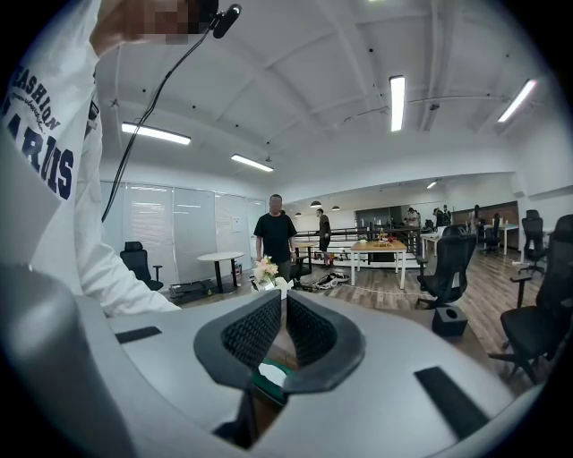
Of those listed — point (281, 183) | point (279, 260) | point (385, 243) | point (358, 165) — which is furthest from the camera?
point (281, 183)

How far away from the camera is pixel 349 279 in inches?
103.39

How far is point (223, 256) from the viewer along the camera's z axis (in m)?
2.651

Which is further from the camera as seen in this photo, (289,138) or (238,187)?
(238,187)

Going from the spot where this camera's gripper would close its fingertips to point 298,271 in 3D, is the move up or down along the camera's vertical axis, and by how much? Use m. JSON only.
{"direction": "down", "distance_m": 0.737}

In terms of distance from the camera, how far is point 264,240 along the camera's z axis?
6.134ft

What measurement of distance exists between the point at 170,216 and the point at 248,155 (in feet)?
9.068

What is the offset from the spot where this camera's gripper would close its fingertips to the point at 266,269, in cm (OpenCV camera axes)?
(-12.0, 21.7, 67.9)

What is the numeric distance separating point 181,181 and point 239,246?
2424 millimetres

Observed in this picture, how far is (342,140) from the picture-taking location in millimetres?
3411

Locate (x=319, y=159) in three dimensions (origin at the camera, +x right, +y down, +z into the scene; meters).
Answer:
(1.001, -2.065, 3.949)

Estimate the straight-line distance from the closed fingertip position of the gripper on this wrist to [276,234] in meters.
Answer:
1.716

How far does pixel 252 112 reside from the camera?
7.773ft

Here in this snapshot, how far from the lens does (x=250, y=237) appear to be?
14.277ft

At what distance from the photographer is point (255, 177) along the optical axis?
4.779 metres

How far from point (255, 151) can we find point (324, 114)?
2.110 meters

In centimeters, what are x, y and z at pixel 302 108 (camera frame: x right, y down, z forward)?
(31.7, -250.4, 235.7)

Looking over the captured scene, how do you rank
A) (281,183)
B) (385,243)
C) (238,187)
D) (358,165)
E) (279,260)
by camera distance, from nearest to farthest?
1. (279,260)
2. (385,243)
3. (358,165)
4. (238,187)
5. (281,183)

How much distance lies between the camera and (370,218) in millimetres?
7046

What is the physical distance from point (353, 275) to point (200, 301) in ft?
9.225

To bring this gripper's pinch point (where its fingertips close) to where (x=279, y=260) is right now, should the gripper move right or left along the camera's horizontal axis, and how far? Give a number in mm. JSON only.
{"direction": "left", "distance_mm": 98}

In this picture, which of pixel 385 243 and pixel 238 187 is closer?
pixel 385 243

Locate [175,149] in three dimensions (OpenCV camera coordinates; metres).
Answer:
(-2.827, -1.898, 2.543)

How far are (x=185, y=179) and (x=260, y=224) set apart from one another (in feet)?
8.586

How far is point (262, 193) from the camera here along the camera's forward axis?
5.019 meters

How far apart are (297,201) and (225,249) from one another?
9.224 ft

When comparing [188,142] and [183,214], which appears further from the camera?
[183,214]
